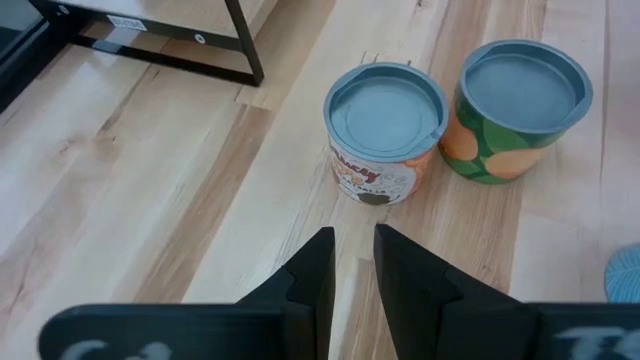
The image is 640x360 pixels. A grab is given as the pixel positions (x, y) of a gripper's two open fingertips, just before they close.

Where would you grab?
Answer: [[320, 118], [448, 166]]

